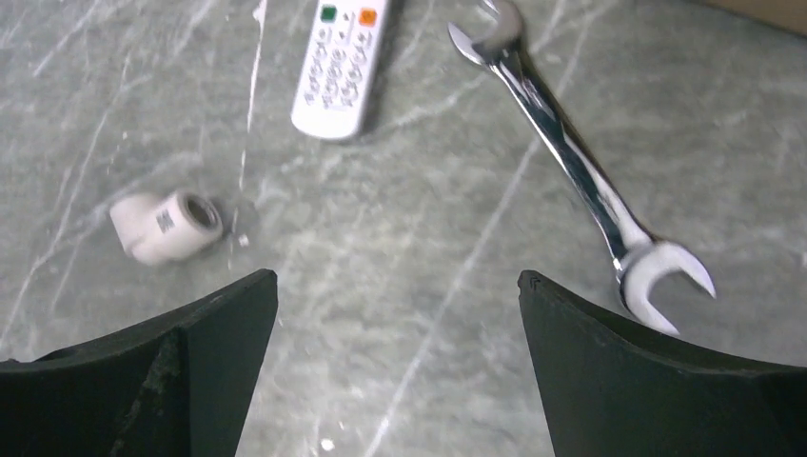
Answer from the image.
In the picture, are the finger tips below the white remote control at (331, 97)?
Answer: yes
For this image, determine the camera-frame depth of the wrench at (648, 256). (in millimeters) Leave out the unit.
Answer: 226
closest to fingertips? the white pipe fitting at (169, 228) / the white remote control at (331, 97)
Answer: white remote control
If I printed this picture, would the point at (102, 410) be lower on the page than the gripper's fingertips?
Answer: yes
